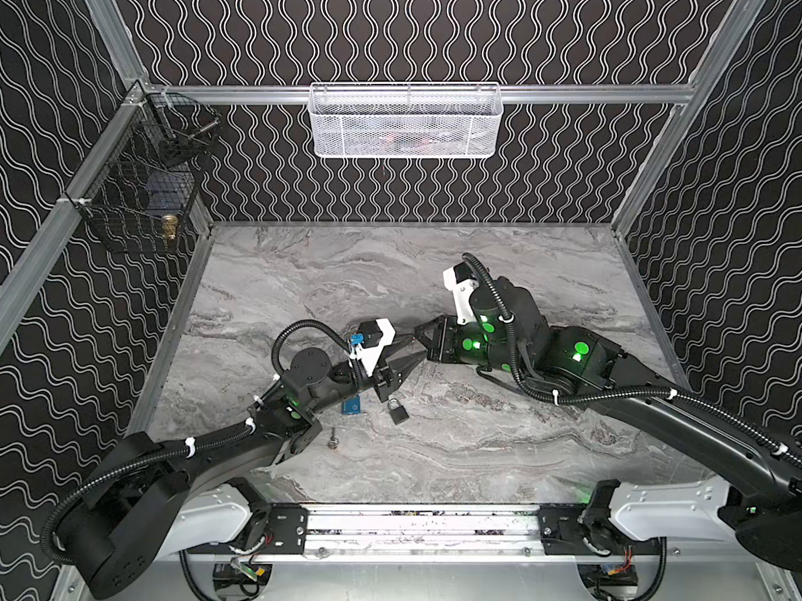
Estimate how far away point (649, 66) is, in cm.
91.9
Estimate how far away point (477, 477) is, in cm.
81.8
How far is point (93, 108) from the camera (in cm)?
81.5
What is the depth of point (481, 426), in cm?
87.7
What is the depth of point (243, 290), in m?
1.083
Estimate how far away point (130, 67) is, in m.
0.880
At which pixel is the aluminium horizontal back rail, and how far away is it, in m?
(150, 93), 0.922 m
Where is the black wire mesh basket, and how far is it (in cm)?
(140, 184), 95.6 cm
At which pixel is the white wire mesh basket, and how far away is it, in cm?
(442, 125), 96.2 cm
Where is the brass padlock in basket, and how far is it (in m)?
(169, 220), 0.824 m
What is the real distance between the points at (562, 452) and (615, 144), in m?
0.725
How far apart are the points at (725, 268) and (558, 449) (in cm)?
48.4
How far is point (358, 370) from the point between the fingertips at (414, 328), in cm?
10.9
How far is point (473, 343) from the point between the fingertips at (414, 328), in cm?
13.5
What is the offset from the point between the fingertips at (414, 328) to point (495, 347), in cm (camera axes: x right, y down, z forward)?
8.8, 0.1, -16.6
